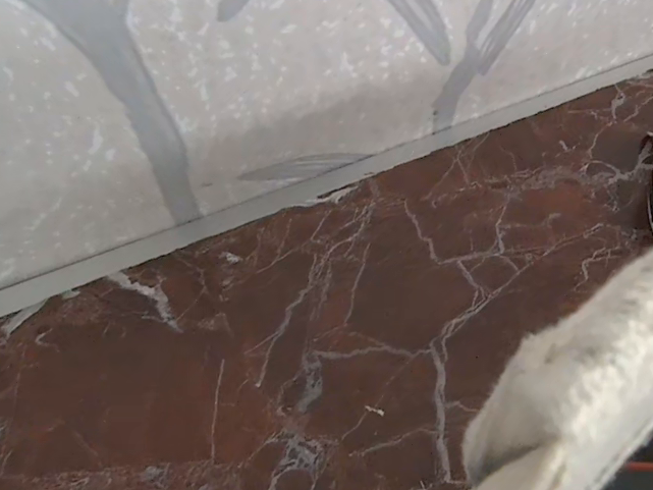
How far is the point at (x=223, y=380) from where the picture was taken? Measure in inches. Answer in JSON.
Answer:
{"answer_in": 16.4}
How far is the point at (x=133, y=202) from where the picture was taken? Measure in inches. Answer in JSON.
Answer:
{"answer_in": 19.2}
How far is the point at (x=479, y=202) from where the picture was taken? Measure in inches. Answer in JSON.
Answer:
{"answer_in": 18.7}
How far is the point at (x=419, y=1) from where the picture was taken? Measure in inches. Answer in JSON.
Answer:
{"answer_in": 17.9}
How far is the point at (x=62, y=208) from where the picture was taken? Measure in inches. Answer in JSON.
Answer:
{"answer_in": 18.4}
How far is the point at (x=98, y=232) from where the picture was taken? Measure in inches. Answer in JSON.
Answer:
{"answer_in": 19.4}
